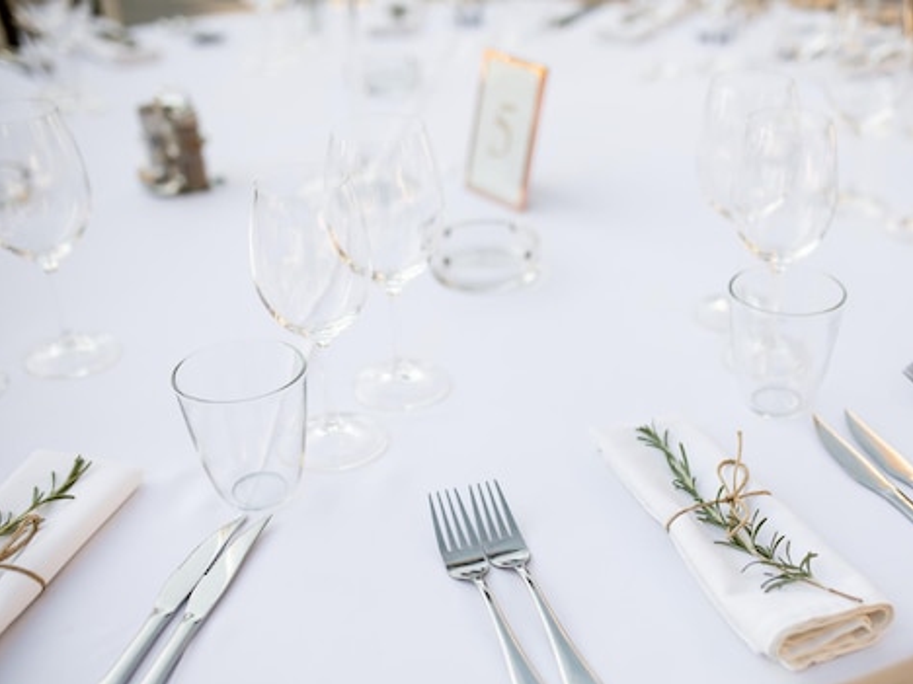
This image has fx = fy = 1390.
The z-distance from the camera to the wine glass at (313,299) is thirty-seven inches.
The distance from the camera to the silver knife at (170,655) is thirty-one inches.
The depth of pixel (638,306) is forty-four inches.
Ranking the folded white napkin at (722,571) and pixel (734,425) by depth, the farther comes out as pixel (734,425).
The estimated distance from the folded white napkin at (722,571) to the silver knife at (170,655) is twelve inches.
